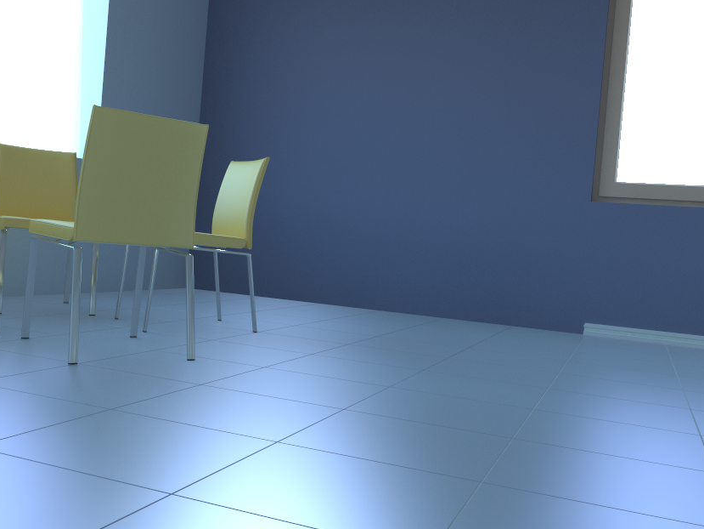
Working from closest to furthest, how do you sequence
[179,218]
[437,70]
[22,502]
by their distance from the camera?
[22,502]
[179,218]
[437,70]

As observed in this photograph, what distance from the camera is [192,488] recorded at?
113 cm

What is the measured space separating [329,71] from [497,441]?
11.2 feet

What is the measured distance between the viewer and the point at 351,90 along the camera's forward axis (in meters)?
4.56

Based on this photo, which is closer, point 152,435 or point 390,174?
point 152,435

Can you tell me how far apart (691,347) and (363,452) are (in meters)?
3.01

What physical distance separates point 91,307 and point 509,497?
7.50ft

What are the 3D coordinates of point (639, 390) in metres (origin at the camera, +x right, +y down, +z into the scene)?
(0.90, 0.40, 2.40)

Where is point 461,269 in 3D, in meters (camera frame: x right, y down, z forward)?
(0.62, 0.03, 4.32)

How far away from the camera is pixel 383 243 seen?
4.48 m

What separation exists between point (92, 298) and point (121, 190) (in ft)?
3.74

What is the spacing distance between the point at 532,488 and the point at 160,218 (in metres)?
1.33

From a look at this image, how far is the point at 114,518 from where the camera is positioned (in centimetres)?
99

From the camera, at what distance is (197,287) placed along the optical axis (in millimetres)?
4929

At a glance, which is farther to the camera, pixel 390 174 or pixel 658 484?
pixel 390 174

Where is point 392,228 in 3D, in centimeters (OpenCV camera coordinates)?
(24, -21, 446)

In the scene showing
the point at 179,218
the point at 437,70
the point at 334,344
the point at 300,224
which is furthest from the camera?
the point at 300,224

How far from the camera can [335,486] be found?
47.3 inches

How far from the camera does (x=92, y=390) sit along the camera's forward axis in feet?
5.65

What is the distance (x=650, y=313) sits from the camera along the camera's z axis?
3973 mm

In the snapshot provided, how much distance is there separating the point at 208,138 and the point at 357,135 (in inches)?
40.8

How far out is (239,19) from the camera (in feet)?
15.8

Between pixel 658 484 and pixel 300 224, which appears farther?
pixel 300 224
